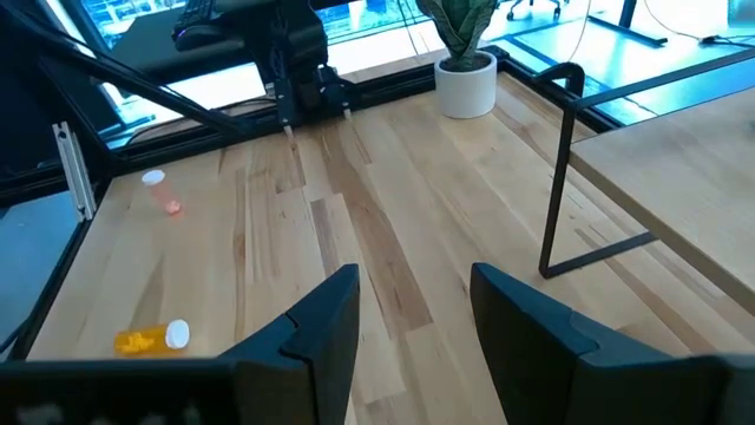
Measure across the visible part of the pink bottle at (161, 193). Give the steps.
Physical size ≈ 6.3 cm
Edges: (150, 172), (172, 214)
Apparent size = sqrt((172 - 150)^2 + (214 - 172)^2) = 47 px
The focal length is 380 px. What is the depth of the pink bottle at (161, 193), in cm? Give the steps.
Depth = focal length * physical size / apparent size = 380 * 6.3 / 47 = 50.9 cm
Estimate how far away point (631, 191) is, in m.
0.232
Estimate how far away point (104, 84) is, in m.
0.648
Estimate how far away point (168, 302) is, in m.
0.415
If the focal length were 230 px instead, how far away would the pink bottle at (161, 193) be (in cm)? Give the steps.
Depth = focal length * physical size / apparent size = 230 * 6.3 / 47 = 30.8 cm
